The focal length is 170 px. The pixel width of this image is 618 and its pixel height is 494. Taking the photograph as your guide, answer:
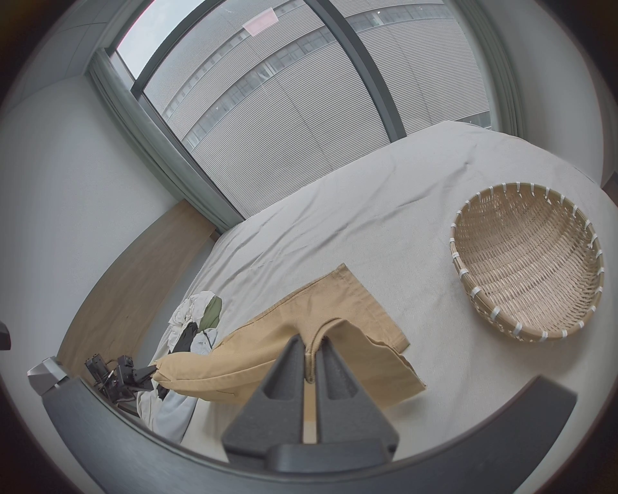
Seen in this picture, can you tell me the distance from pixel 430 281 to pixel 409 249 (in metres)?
0.09

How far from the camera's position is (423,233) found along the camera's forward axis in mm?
325

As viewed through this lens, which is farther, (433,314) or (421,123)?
(421,123)

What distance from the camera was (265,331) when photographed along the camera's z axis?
0.38m

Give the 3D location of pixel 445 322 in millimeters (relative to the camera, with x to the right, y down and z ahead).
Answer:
(208, 112, 193)

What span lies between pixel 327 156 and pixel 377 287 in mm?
1044

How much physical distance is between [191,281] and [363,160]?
4.520 feet

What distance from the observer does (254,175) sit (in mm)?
1182

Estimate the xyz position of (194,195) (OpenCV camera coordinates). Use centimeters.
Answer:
(-90.9, -42.5, 114.3)

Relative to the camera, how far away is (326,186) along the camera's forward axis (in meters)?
0.85

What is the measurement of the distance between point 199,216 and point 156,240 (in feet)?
1.47

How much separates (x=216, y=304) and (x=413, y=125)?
144.9cm

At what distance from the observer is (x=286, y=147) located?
1.05 m

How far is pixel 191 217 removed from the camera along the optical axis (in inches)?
47.27

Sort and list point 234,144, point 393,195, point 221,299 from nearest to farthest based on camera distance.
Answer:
1. point 393,195
2. point 221,299
3. point 234,144

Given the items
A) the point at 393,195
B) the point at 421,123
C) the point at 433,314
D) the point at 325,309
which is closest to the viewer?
the point at 433,314

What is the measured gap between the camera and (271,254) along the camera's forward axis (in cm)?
63.1

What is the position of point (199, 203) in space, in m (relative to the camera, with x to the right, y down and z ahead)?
(-0.895, -0.366, 1.199)

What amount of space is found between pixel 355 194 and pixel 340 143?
0.64 m

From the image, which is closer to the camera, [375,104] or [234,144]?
[375,104]

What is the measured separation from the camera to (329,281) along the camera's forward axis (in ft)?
1.27

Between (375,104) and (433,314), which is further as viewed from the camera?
(375,104)

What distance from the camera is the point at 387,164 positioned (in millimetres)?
656
